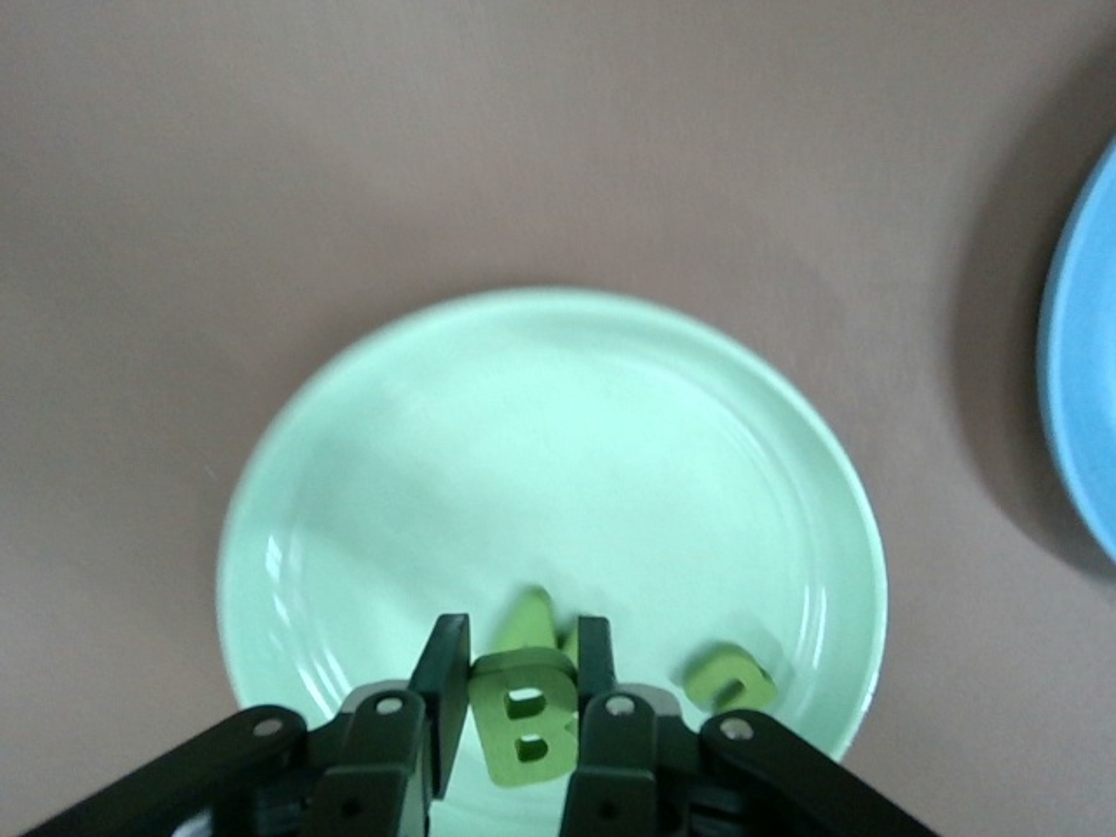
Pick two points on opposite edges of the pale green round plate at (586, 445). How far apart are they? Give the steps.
True size: about 18.4 cm
Edge pixels: (235, 494), (877, 533)
Size in the image = sqrt((877 - 235)^2 + (533 - 494)^2) = 643 px
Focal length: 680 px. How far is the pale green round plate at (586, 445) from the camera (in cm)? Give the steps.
Depth = focal length * true size / size in the image = 680 * 18.4 / 643 = 19.5 cm
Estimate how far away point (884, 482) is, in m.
0.217
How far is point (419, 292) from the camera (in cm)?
20.7
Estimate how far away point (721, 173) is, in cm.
19.9
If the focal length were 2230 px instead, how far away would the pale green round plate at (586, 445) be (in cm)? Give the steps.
Depth = focal length * true size / size in the image = 2230 * 18.4 / 643 = 63.8 cm
